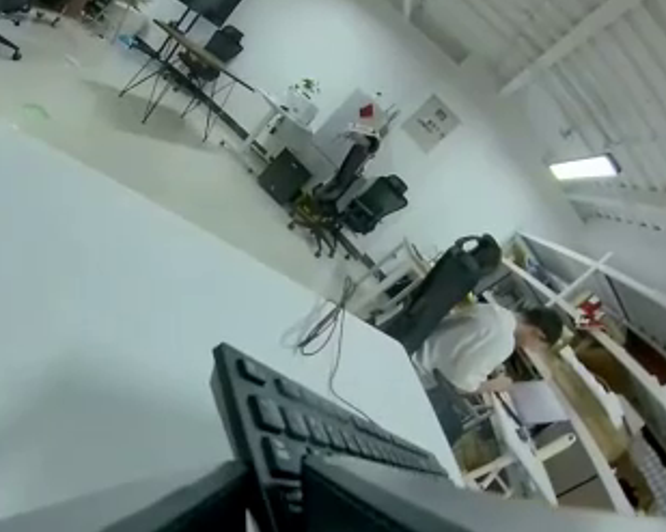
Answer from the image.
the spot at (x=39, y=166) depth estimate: 241 millimeters
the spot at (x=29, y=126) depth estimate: 1216 millimeters
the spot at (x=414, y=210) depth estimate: 4076 millimeters
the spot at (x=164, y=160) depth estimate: 2147 millimeters
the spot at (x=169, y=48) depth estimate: 3976 millimeters
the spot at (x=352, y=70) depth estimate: 3886 millimeters
